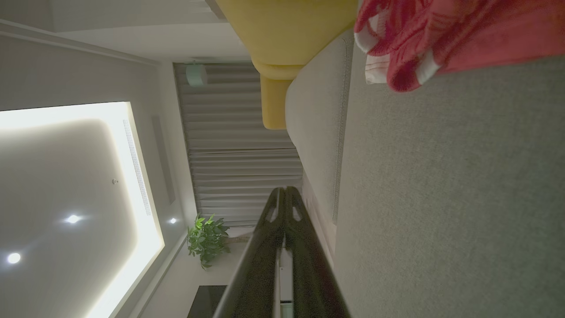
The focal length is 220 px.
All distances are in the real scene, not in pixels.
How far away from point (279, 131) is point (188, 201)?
84.71 inches

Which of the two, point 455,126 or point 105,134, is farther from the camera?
point 105,134

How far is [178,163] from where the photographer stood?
381.6 cm

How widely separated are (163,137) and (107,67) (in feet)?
4.322

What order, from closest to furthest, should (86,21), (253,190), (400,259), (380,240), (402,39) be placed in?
(402,39) < (400,259) < (380,240) < (86,21) < (253,190)

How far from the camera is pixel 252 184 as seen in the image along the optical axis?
4.079 meters

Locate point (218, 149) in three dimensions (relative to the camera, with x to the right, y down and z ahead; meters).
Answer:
(-1.137, -0.467, 3.818)

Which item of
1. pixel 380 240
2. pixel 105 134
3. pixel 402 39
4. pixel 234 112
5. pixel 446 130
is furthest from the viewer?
pixel 234 112

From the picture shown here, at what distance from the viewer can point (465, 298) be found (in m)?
0.135

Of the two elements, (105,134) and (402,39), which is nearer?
(402,39)

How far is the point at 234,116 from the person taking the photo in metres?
3.620

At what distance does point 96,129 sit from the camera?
2196mm

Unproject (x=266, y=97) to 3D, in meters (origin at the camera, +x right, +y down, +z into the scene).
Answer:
(-0.203, -0.994, 2.727)

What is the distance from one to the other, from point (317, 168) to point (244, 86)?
10.427ft

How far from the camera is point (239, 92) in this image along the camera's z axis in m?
3.490

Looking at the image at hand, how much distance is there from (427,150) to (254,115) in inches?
143.36

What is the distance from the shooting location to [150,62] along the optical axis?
299.3 cm

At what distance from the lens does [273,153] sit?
386.8 centimetres

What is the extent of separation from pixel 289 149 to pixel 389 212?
3.652 meters

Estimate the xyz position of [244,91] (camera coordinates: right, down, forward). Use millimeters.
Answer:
(-614, -1372, 3487)

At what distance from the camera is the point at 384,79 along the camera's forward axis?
0.179 m

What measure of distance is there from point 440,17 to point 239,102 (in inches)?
146.36

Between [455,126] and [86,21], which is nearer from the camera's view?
[455,126]
